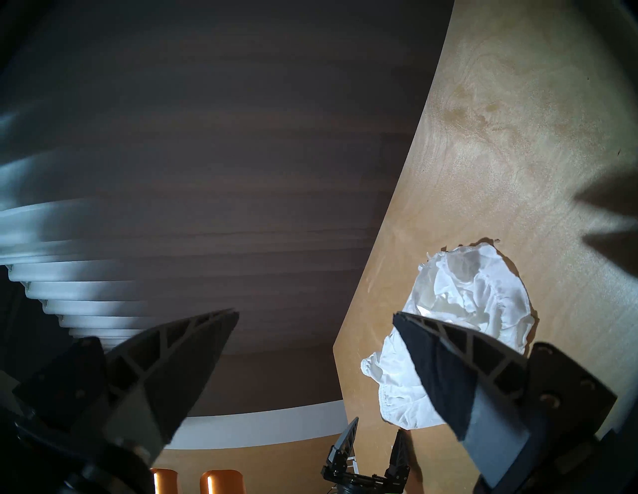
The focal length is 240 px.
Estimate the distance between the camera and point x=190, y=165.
Approx. 32.3 inches.
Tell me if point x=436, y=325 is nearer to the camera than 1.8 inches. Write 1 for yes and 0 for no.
0
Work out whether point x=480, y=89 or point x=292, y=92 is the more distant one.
Point x=292, y=92.
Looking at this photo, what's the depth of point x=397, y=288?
Approx. 15.6 inches.
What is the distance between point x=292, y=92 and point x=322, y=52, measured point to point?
Approx. 5.7 inches.
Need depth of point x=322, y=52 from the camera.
Approx. 24.7 inches.
